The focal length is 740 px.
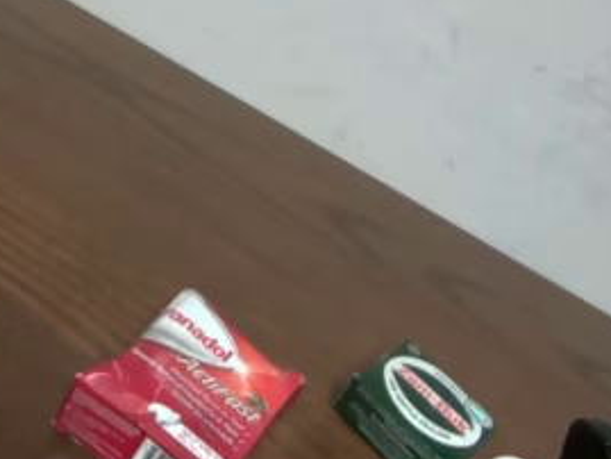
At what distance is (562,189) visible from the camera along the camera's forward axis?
613mm

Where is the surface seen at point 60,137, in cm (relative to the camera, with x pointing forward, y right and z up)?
(45.9, -15.9, 5.9)

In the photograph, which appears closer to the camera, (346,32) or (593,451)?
(593,451)

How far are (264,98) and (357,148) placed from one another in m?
0.090

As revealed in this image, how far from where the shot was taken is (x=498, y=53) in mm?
580

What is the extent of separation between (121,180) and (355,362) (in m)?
0.179

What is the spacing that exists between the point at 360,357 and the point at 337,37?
28.2 centimetres

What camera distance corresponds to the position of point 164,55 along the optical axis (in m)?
0.639

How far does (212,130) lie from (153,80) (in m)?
0.072

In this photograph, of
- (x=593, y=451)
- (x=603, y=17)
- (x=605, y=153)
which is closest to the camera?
(x=593, y=451)

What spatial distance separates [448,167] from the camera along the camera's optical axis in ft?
2.049

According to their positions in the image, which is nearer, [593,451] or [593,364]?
[593,451]

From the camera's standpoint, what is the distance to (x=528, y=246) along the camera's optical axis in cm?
64.0

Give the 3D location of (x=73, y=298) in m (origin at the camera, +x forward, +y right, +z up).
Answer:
(0.354, -0.115, -0.034)

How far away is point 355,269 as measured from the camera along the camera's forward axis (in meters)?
0.510

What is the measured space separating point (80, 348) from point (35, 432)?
53 millimetres

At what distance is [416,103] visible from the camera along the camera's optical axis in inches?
23.96

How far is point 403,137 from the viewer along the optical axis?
2.045 feet

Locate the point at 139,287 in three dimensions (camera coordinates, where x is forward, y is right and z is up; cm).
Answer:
(38.5, -8.8, -3.1)

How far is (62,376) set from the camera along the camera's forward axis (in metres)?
0.313

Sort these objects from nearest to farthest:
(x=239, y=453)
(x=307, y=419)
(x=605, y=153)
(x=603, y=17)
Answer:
(x=239, y=453) → (x=307, y=419) → (x=603, y=17) → (x=605, y=153)

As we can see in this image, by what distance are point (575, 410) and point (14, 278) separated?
362 mm

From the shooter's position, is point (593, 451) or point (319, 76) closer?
point (593, 451)
